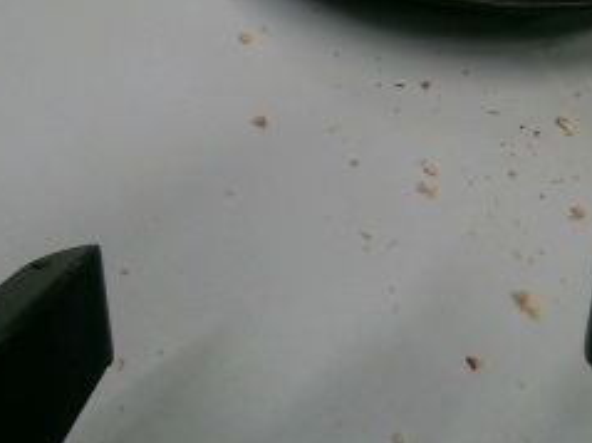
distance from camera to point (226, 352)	4.9 in.
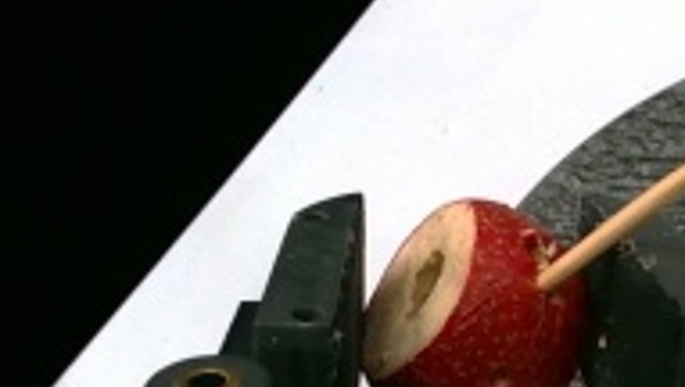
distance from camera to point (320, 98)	21.3 in.
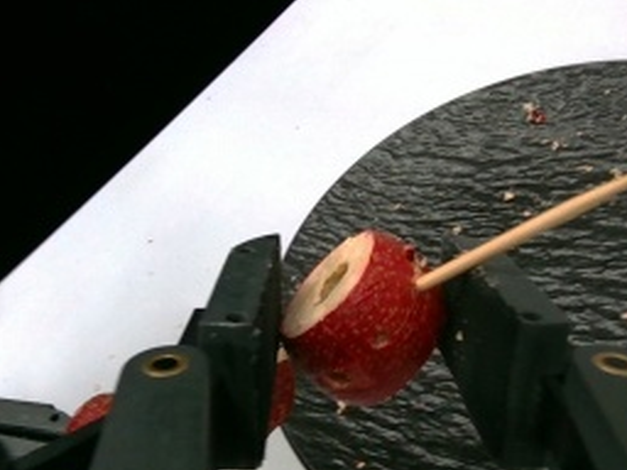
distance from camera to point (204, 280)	12.7 in.
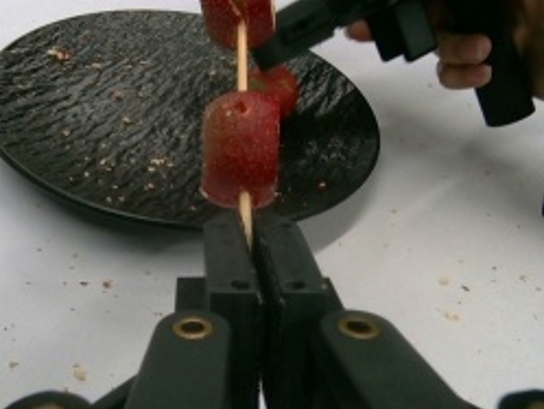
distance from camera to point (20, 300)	6.4 in.
